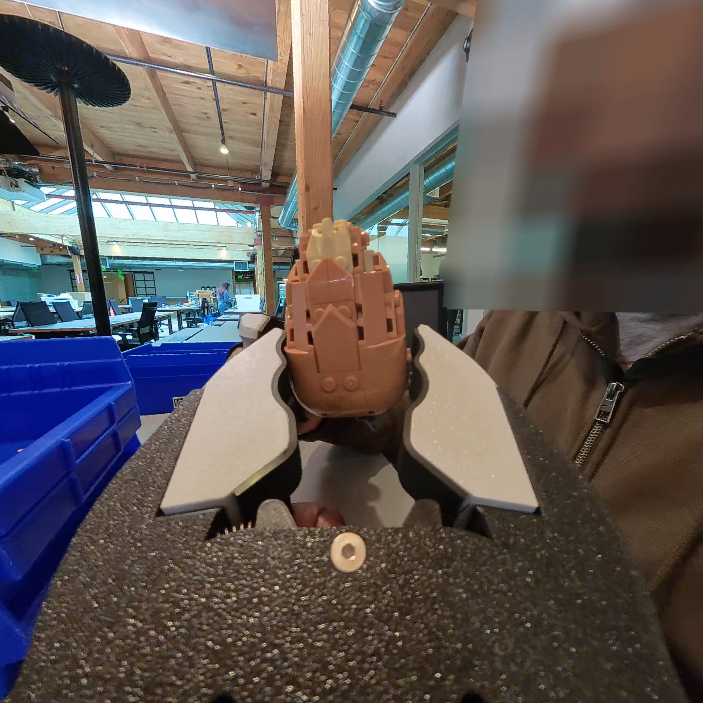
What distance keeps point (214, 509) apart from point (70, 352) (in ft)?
1.168

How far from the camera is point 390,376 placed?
4.20 inches

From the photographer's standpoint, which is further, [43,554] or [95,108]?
[95,108]

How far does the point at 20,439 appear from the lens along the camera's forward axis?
297 millimetres

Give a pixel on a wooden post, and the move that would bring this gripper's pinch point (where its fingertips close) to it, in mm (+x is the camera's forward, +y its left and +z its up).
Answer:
(312,114), offset (1435, 210, 1260)

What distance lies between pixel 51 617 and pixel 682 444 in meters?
0.311

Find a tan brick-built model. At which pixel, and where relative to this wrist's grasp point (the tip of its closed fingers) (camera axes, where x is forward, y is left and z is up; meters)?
(344, 338), offset (-0.041, 0.002, -0.005)

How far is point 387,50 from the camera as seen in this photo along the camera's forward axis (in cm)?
288.6

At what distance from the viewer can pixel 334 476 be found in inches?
14.45

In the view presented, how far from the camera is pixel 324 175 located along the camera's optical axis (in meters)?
1.650

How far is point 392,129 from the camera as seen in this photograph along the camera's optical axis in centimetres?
332.7

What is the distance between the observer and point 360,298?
4.09 inches

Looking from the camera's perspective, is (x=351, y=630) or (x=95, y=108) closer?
(x=351, y=630)

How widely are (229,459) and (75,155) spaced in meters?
1.685

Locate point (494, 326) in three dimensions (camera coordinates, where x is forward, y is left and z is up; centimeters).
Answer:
(39.2, -19.1, 3.3)

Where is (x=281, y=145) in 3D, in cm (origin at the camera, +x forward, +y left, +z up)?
(469.3, 112.1, 327.7)

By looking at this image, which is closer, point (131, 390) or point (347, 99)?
point (131, 390)

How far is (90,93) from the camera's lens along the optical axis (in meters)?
1.196

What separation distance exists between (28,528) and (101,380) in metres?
0.187
